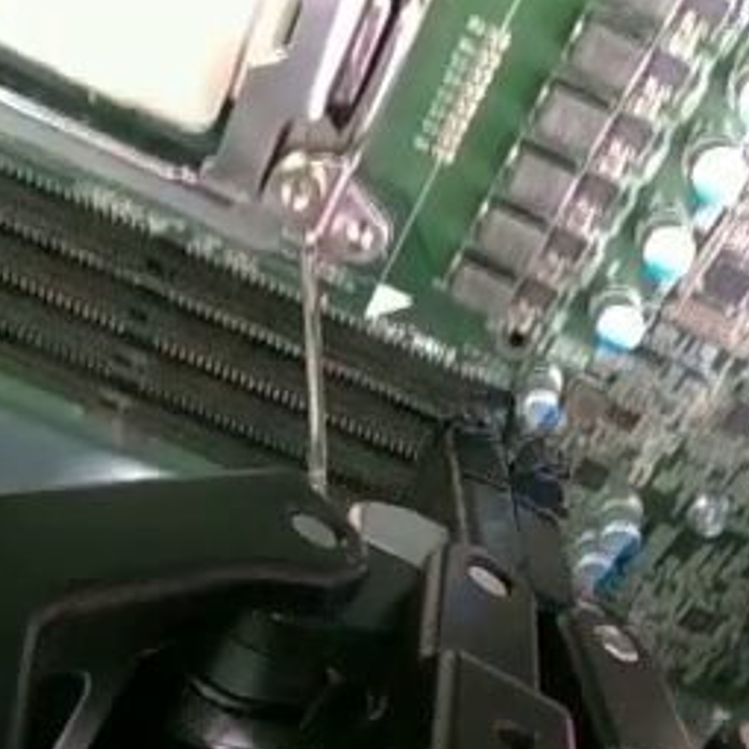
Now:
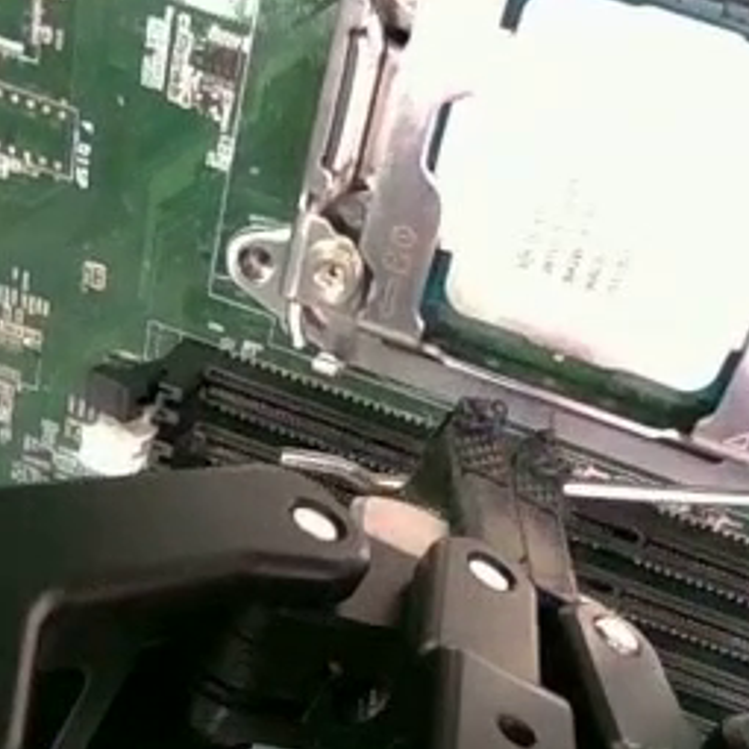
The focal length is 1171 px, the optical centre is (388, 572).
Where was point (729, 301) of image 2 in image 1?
[216, 49]
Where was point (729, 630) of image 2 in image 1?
[253, 363]
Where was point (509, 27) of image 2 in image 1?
out of view
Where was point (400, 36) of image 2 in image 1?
out of view
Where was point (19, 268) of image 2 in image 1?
out of view
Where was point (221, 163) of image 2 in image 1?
out of view
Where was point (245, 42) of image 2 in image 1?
out of view
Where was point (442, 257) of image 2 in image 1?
out of view
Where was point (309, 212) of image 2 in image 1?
out of view
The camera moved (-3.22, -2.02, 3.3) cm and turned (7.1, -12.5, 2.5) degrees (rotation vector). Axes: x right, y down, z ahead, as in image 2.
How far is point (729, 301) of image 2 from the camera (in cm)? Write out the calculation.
Match in image 1: (216, 49)
Lens distortion: small
With the camera's turn undone = (216, 49) rotated by (-7.1, 12.5, -2.5) degrees = (457, 221)
Shift in x = 457 - 729 = -272 px
Pixels from centre = 457 - 388 = 69 px
Depth = (focal length * move right - pixels from centre * move ahead) / shift = (1171 * (-3.22) - 69 * 3.3) / (-272) = (-3770.62 - 227.7) / (-272) = -3998.32 / (-272) = 14.7 cm
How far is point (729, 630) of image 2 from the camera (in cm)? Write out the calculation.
Match in image 1: (253, 363)
Lens distortion: small
With the camera's turn undone = (253, 363) rotated by (-7.1, 12.5, -2.5) degrees = (504, 511)
Shift in x = 504 - 729 = -225 px
Pixels from centre = 504 - 388 = 116 px
Depth = (focal length * move right - pixels from centre * move ahead) / shift = (1171 * (-3.22) - 116 * 3.3) / (-225) = (-3770.62 - 382.8) / (-225) = -4153.42 / (-225) = 18.5 cm
